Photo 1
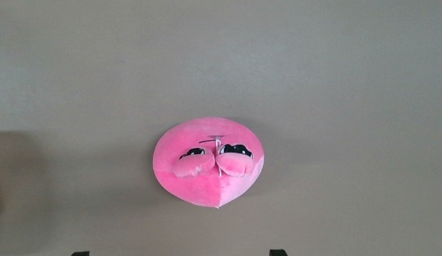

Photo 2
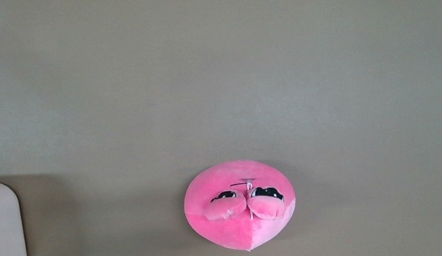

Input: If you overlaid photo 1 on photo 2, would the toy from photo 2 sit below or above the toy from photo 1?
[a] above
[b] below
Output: b
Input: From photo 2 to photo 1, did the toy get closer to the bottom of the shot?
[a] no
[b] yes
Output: a
